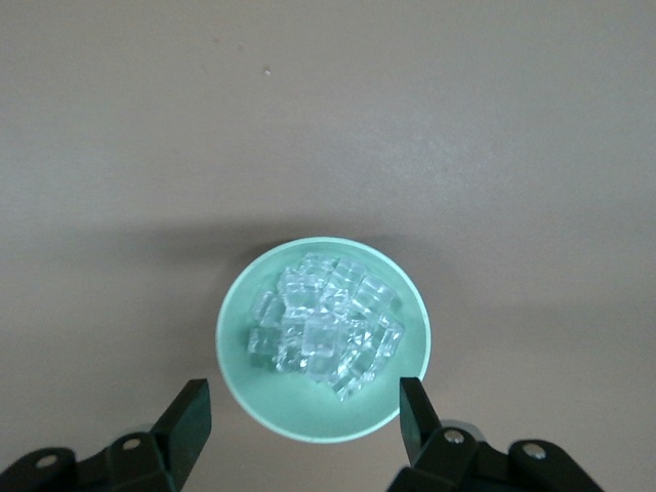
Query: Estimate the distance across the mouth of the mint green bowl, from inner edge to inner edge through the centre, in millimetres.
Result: 129
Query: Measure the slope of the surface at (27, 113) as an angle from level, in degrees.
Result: 0
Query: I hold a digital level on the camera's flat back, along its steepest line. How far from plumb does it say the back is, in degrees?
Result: 83
